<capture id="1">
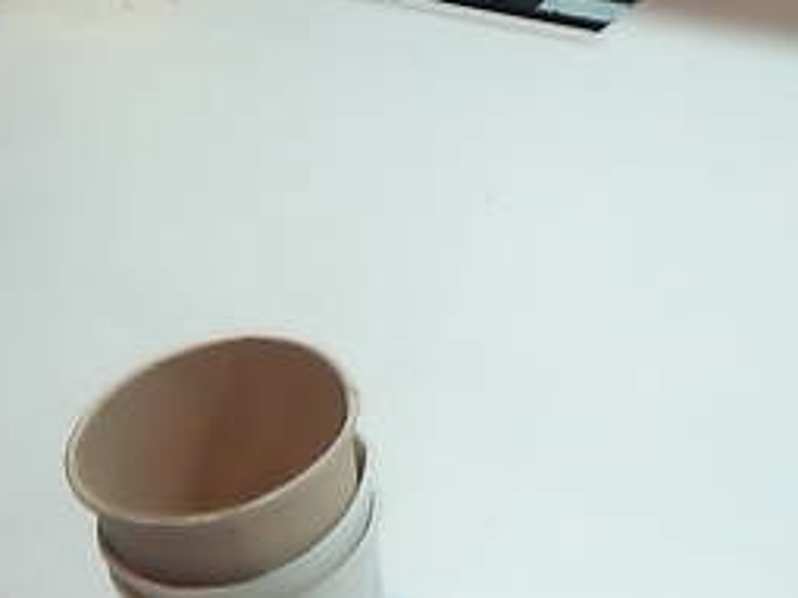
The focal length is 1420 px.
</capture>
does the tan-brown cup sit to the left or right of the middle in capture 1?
left

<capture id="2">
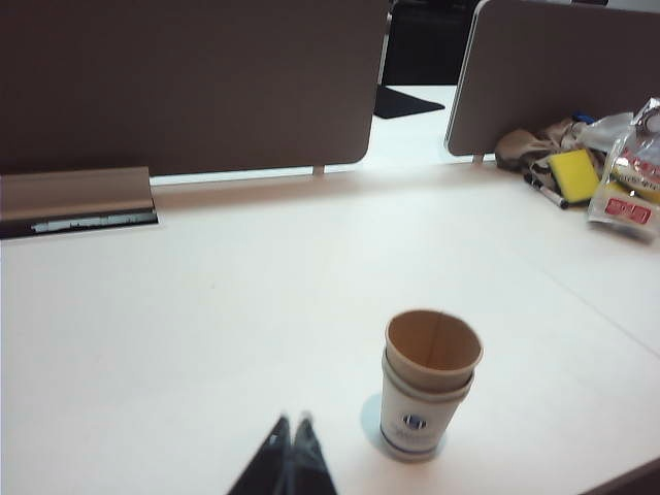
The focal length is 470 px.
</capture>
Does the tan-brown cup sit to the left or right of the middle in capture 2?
right

